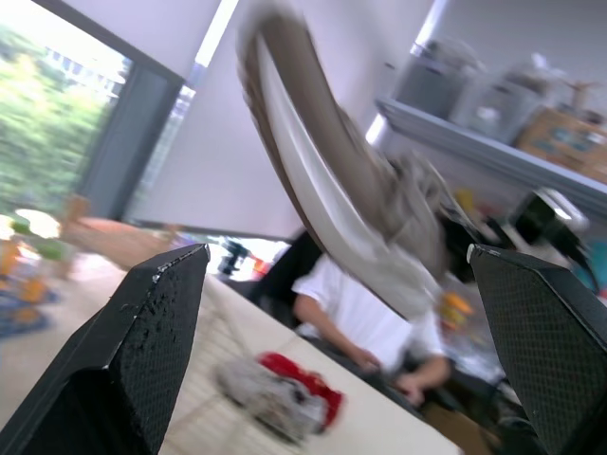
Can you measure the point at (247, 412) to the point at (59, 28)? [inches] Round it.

36 in

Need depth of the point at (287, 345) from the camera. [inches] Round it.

31 in

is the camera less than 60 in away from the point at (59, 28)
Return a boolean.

true

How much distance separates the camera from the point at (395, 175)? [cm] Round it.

30 cm

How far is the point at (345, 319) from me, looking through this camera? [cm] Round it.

127 cm

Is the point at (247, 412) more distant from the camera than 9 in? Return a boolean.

true

